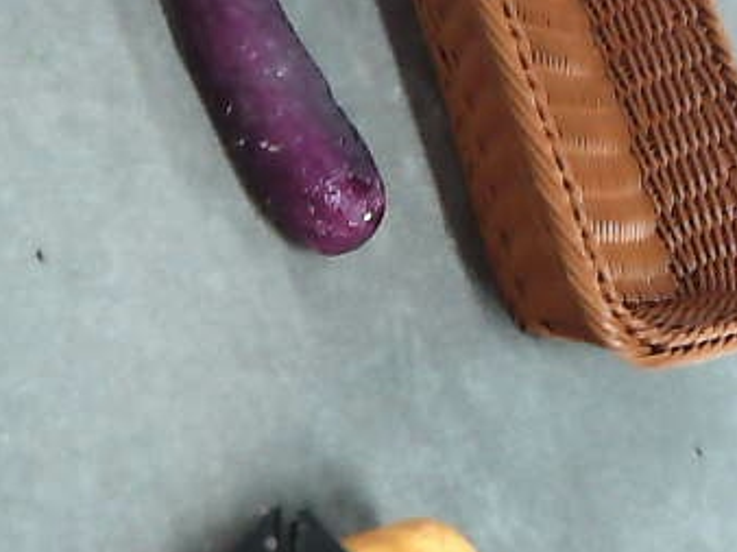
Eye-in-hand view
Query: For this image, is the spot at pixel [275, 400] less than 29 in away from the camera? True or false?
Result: True.
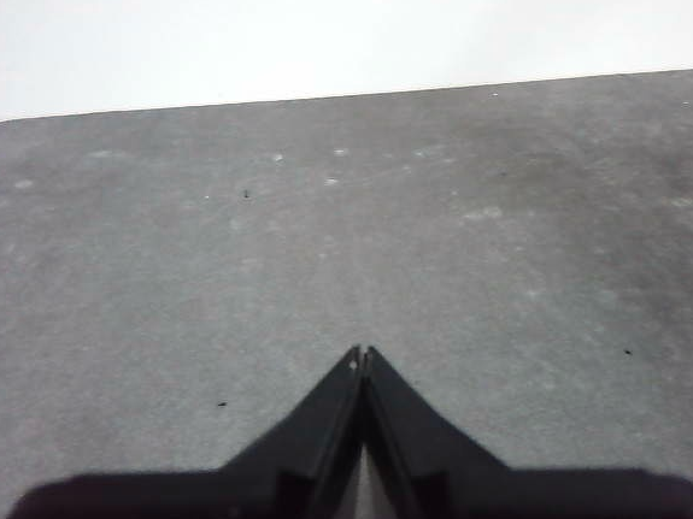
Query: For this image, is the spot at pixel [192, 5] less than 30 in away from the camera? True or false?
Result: True.
